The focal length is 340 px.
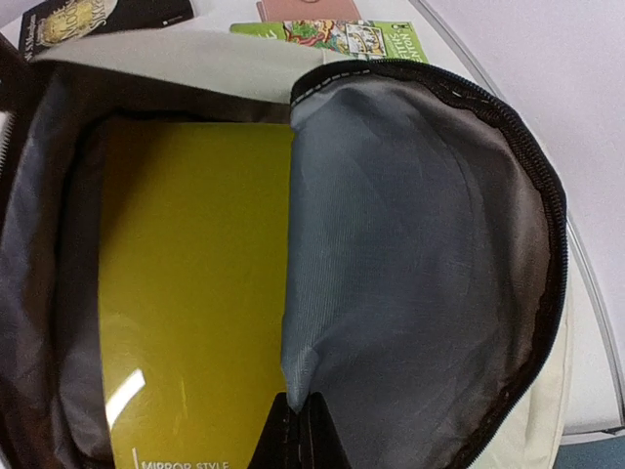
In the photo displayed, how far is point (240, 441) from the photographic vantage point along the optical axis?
6.40 inches

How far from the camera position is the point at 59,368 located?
0.16 metres

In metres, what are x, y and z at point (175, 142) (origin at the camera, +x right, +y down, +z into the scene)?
(-0.077, -0.055, 0.184)

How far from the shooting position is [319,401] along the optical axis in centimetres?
8.3

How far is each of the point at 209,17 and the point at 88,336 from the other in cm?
34.0

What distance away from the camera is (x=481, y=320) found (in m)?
0.16

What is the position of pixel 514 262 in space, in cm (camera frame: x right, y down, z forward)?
(11.6, 1.5, 16.2)

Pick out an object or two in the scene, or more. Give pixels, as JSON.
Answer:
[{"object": "yellow book", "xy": [195, 293]}]

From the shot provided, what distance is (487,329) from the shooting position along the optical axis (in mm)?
160

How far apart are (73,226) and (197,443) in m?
0.15

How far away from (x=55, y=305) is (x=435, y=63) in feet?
1.41

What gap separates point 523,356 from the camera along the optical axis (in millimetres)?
159

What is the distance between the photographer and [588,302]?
0.30 metres

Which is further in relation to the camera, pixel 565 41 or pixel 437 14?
pixel 437 14

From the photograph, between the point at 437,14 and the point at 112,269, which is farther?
the point at 437,14

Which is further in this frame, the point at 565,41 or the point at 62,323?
the point at 565,41

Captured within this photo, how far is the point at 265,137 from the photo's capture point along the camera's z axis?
0.629ft

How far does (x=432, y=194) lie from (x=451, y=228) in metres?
0.02
